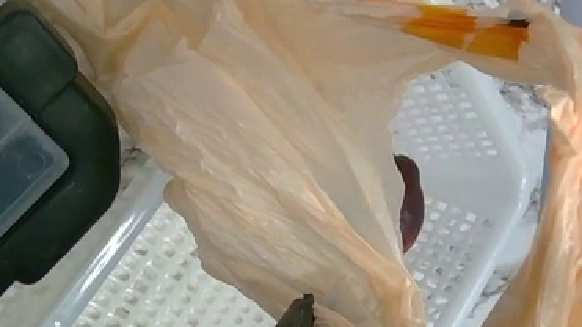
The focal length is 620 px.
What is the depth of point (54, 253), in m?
0.15
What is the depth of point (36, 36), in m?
0.14
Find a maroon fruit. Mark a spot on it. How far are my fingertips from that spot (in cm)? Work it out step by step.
Where the fingertips would meet: pixel (316, 314), depth ≈ 14.9 cm
Maroon fruit: pixel (418, 214), depth ≈ 45.0 cm
Forward = object depth − fingertip depth = 45.0 − 14.9 = 30.1 cm
Right of the fingertips ≈ 6.1 cm
Down from the fingertips ≈ -3.5 cm
Total distance = √(forward² + right² + down²) = √(30.1² + 6.1² + (-3.5)²) = 30.9 cm
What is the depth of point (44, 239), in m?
0.15
